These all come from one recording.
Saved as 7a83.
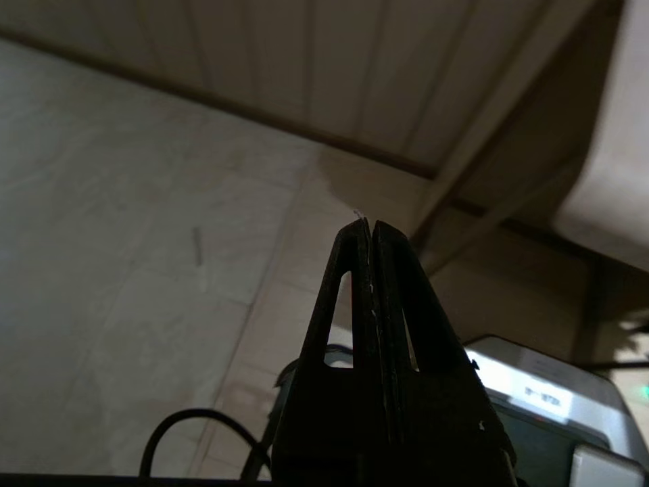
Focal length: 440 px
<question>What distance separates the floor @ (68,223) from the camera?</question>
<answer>1.062m</answer>
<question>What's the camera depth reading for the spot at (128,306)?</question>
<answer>1.014m</answer>
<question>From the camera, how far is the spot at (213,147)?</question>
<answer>1.123m</answer>
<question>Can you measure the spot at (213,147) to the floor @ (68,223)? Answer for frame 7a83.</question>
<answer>0.391m</answer>
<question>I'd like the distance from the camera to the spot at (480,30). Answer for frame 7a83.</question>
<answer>0.667m</answer>
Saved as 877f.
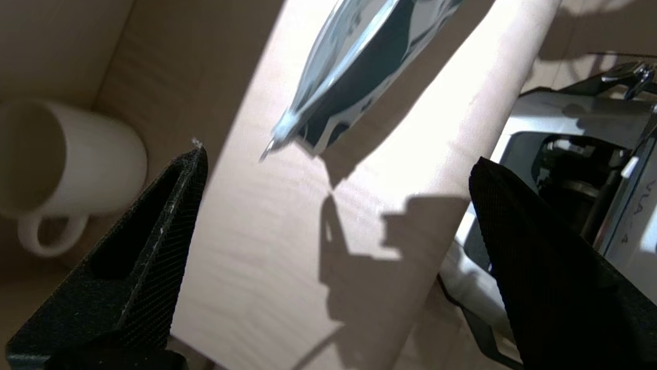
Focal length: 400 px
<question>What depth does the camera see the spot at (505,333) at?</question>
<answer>0.794m</answer>
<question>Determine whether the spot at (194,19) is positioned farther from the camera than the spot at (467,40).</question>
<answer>Yes</answer>
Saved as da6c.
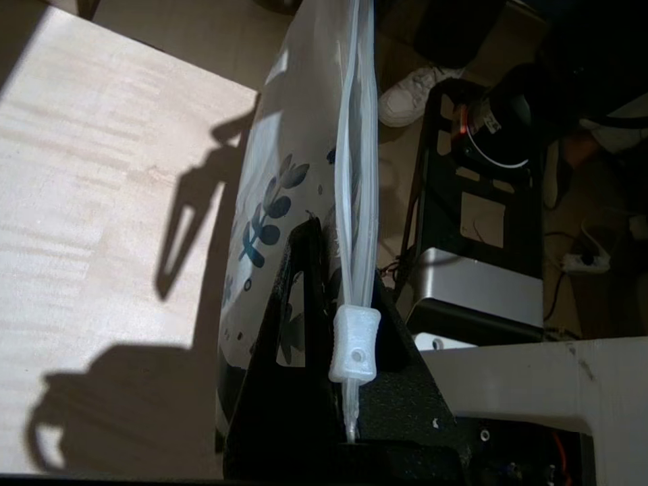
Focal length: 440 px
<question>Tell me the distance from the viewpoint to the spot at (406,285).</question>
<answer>0.451m</answer>
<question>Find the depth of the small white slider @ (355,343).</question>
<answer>0.072m</answer>
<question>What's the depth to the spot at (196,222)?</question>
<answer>0.257m</answer>
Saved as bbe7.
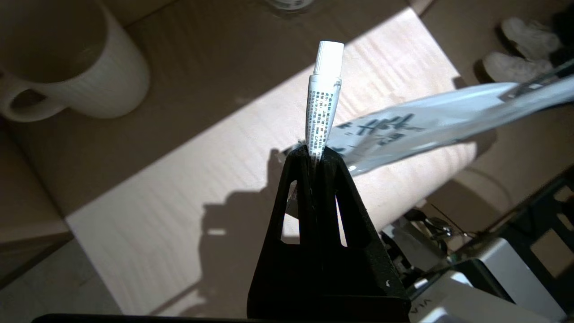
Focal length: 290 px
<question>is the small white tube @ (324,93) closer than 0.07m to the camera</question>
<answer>No</answer>
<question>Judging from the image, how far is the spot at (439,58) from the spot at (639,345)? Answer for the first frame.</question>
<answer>0.793m</answer>
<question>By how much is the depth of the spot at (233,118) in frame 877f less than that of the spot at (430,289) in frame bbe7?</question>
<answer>0.078m</answer>
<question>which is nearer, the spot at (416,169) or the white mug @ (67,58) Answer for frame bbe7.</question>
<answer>The white mug @ (67,58)</answer>
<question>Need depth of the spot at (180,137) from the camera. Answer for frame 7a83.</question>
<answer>1.129m</answer>
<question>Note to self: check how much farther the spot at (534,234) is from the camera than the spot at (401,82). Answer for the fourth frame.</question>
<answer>0.093m</answer>
